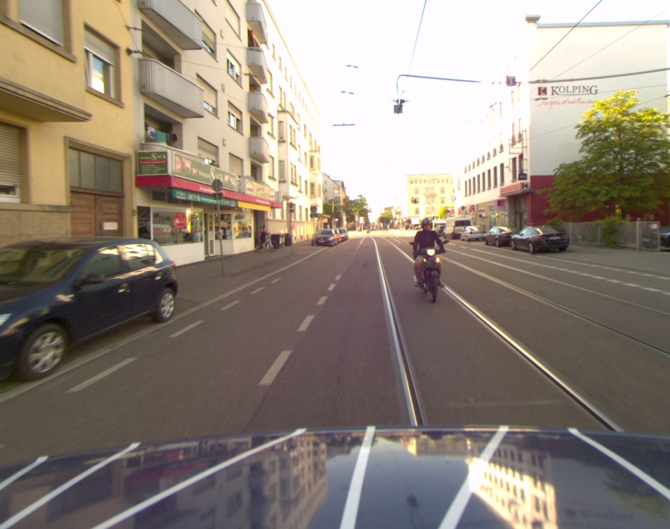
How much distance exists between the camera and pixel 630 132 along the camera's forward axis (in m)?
23.6

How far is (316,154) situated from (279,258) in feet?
91.8

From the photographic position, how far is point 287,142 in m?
31.2

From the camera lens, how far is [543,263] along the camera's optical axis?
15647mm

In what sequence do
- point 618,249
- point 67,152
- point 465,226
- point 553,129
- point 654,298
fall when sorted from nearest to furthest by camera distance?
point 654,298 < point 67,152 < point 618,249 < point 553,129 < point 465,226

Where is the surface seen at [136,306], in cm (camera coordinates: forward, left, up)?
(643, 298, -62)

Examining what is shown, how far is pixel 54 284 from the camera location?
17.1 feet

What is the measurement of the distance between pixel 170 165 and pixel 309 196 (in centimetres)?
3280

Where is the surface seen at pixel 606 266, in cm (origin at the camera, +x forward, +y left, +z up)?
(1393, -1031, -9)

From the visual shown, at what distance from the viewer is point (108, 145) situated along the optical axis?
11.5 metres

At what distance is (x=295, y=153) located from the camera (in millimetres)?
33534

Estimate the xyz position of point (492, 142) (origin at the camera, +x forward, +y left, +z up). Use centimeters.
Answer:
(3859, -1657, 1270)

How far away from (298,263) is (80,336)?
14174 millimetres

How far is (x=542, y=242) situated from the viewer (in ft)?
64.0

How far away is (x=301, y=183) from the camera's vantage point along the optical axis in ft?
136

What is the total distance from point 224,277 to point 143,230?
2.96 metres

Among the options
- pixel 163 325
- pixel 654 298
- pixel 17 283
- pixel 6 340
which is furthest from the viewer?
pixel 654 298

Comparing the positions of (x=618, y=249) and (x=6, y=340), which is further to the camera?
(x=618, y=249)

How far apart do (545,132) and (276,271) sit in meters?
25.1

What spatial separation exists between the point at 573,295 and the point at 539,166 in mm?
24656

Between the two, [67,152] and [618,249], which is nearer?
[67,152]

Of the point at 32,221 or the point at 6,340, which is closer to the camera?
the point at 6,340

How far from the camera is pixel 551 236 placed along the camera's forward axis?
1940 centimetres
